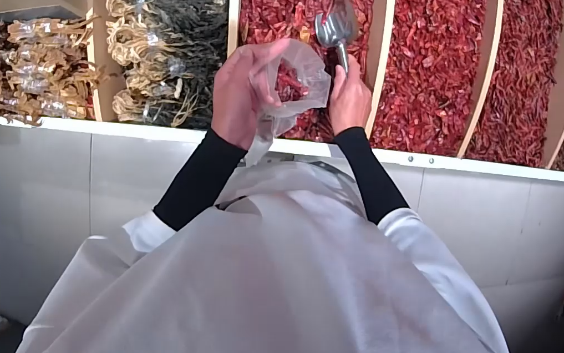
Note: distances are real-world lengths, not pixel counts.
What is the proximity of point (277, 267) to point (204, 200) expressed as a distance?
0.514 ft

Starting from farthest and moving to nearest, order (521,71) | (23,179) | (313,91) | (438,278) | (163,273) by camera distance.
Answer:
(23,179) > (521,71) > (313,91) > (438,278) > (163,273)

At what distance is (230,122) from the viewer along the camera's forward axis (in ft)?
1.23

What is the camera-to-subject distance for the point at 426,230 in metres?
0.44

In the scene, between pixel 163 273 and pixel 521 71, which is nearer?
pixel 163 273

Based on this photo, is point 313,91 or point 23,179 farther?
point 23,179

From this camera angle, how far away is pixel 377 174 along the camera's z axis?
0.52 metres

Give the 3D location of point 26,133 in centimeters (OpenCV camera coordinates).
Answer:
(-133.5, -20.5, 142.1)

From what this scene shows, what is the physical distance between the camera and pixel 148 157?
1516mm

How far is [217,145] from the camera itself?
0.39 meters

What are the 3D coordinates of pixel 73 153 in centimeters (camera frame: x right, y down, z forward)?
(-103.8, -10.3, 148.0)

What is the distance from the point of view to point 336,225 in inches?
16.34

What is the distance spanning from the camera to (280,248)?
1.072 feet

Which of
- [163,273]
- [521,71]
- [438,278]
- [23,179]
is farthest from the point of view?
[23,179]

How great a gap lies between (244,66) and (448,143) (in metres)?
0.50

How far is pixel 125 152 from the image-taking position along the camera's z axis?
1.50 meters

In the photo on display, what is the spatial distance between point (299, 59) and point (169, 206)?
270mm

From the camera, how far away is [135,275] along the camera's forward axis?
0.29 m

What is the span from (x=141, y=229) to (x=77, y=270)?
106 millimetres

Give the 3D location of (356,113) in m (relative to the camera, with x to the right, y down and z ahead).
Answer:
(0.121, -0.100, 0.538)

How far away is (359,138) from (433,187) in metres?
1.28

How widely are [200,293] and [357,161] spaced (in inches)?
13.68
